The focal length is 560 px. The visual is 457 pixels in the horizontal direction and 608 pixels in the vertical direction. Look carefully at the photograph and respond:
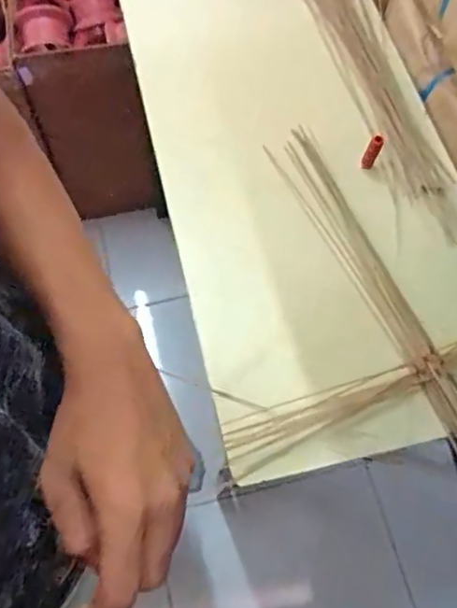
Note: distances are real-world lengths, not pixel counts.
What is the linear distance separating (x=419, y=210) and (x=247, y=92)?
352mm

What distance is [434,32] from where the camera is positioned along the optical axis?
76.8cm

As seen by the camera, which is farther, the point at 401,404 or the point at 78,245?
the point at 401,404

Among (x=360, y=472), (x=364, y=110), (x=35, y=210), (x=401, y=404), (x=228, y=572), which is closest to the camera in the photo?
(x=35, y=210)

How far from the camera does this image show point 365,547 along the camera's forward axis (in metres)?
1.395

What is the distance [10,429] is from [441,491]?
130.8 cm

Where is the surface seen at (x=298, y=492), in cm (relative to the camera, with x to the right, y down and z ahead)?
(17.5, 47.2, 146.0)

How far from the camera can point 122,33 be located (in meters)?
1.061

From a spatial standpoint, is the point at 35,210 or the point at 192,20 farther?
the point at 192,20

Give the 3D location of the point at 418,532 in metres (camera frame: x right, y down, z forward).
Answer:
(0.446, 0.537, 1.386)

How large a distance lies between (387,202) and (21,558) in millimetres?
601

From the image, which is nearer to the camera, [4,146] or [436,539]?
[4,146]

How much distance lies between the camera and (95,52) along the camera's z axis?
103.1 cm

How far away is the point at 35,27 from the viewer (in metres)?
1.031

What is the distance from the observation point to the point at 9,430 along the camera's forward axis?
1.034 feet

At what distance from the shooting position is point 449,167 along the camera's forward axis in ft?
2.559

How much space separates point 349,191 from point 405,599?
1.006 m

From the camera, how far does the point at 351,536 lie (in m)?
1.410

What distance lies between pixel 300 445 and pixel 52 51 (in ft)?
2.821

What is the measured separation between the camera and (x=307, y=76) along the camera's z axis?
34.78 inches

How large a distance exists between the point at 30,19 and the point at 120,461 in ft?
3.359

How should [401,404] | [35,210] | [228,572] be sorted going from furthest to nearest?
[228,572]
[401,404]
[35,210]

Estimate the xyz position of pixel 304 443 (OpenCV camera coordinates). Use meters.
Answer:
(0.082, 0.152, 0.634)
